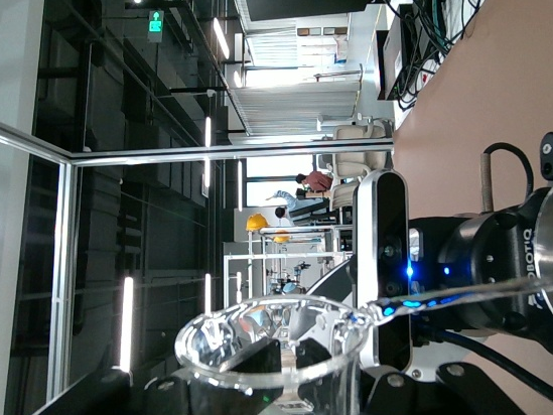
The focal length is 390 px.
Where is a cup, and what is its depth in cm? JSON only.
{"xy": [270, 363], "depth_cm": 13.2}
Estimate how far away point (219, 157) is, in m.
1.36
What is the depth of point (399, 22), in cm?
104.3
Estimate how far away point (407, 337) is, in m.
0.19
